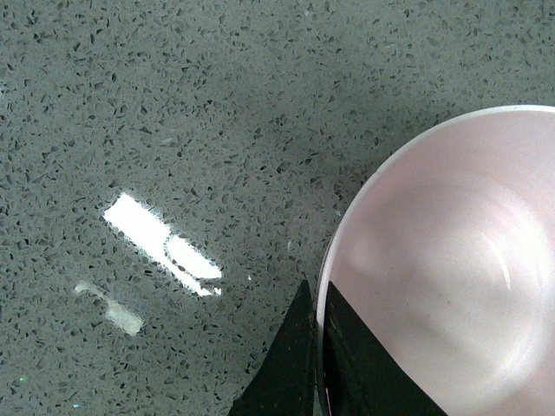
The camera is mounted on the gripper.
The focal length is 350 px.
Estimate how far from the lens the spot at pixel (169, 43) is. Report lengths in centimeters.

12.5 cm.

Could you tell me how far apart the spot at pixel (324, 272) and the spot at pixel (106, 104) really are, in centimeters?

9.9 cm.

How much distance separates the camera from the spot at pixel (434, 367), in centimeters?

12.9 cm.

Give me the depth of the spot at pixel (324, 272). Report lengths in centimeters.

8.6 cm.

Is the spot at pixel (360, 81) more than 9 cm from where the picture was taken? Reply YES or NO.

YES.

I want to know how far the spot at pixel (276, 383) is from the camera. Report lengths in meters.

0.063 m.

